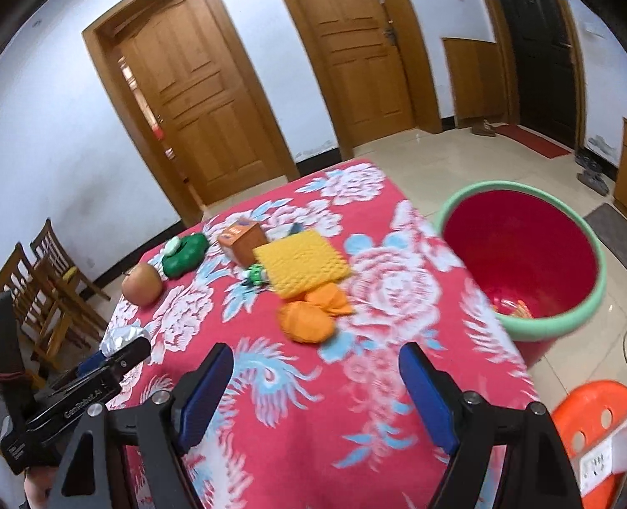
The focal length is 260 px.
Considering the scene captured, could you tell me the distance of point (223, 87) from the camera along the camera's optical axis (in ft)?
5.073

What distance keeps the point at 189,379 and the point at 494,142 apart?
230.0 centimetres

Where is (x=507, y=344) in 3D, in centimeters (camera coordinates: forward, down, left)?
(14.8, 6.6, -15.1)

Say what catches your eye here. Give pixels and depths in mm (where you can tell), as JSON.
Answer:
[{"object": "orange crumpled wrapper", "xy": [309, 317], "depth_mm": 208}, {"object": "yellow foam net", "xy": [302, 261]}, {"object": "orange stool", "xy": [593, 426]}]

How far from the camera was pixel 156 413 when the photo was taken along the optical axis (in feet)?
0.192

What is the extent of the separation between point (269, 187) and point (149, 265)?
1708mm

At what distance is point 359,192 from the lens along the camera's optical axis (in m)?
0.378

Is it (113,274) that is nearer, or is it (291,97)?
(291,97)

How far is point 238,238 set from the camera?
30.1cm

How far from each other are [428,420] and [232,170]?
220.0cm

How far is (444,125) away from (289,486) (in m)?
2.509

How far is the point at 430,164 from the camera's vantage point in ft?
4.925

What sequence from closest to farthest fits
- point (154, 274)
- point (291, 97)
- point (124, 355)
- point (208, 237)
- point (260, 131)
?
point (124, 355) → point (154, 274) → point (208, 237) → point (291, 97) → point (260, 131)

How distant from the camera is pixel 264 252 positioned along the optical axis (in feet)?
0.887

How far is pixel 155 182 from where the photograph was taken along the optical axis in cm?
161.2

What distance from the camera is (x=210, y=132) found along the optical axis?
1.770m

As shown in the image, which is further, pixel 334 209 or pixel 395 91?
pixel 395 91

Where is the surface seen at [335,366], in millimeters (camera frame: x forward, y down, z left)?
(191, 89, -18)
